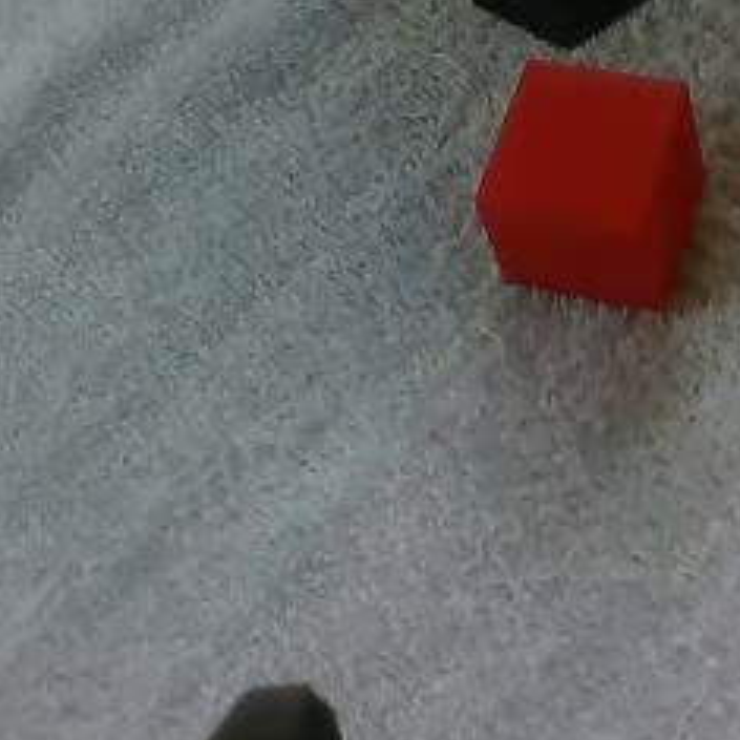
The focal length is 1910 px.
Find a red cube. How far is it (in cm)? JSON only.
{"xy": [590, 184], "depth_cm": 41.2}
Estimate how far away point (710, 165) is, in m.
0.457
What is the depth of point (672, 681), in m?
0.397
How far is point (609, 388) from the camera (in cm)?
43.2
